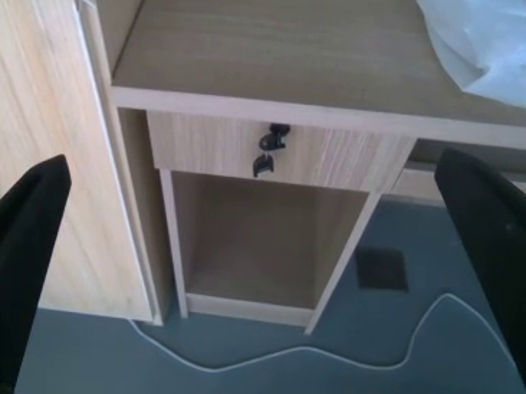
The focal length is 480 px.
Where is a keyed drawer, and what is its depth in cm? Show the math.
Position in the image: (337, 158)
Edge pixels: (151, 140), (403, 165)
Span in pixels = √((403 − 151)² + (165 − 140)²) = 253 px
Physical span ≈ 27.5 cm
Depth = focal length × physical span ÷ span in pixels = 480 × 27.5 ÷ 253 = 52.2 cm
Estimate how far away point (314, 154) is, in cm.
51.6
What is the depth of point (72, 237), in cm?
67.5
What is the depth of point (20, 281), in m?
0.100
